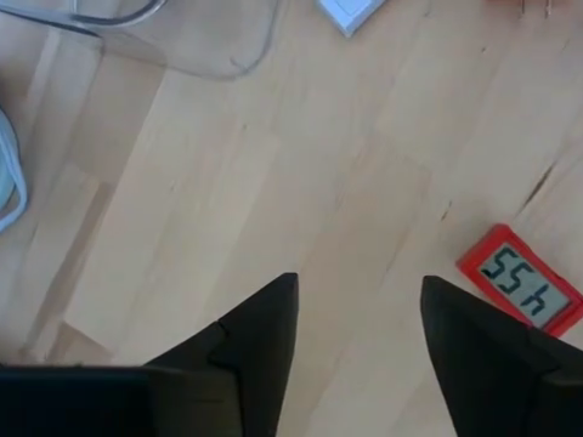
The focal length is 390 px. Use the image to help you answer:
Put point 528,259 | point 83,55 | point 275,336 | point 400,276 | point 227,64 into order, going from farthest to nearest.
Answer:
point 83,55, point 227,64, point 400,276, point 528,259, point 275,336

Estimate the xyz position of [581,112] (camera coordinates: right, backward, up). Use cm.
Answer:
(15.7, -20.0, 5.8)

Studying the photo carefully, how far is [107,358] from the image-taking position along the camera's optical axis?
28.5 centimetres

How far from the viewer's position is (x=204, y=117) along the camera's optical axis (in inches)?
10.20

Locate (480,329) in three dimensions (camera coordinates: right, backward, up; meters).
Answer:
(0.035, -0.070, -0.021)

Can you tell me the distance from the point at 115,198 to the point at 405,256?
197 mm

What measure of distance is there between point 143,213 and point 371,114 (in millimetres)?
163

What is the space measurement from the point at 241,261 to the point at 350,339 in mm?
84

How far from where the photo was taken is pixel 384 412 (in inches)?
9.24

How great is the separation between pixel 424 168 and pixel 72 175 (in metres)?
0.240

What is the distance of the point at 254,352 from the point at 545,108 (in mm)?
218

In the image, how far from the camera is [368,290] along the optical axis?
235 mm

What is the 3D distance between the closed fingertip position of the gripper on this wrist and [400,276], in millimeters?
131

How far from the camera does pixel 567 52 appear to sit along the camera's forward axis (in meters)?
0.201

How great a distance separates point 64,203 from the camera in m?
0.290

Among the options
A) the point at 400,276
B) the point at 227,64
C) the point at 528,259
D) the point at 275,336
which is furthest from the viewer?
the point at 227,64

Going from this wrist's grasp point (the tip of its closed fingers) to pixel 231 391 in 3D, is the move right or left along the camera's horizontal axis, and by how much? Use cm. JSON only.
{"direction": "left", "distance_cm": 2.7}

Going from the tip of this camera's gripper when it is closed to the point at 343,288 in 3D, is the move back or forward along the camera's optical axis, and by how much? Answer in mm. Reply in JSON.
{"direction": "forward", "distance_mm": 131}

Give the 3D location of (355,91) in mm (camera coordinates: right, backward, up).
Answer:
(38, -233, 76)

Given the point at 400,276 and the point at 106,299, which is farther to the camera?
the point at 106,299

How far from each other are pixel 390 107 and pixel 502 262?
10.8cm

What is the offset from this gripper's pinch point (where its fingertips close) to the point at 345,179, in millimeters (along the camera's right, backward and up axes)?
(14, -128, 44)

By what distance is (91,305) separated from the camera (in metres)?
0.287

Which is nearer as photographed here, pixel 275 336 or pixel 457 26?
pixel 275 336

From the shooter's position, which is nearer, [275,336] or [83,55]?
[275,336]

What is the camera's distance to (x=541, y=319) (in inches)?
7.80

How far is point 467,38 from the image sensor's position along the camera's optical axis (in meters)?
0.215
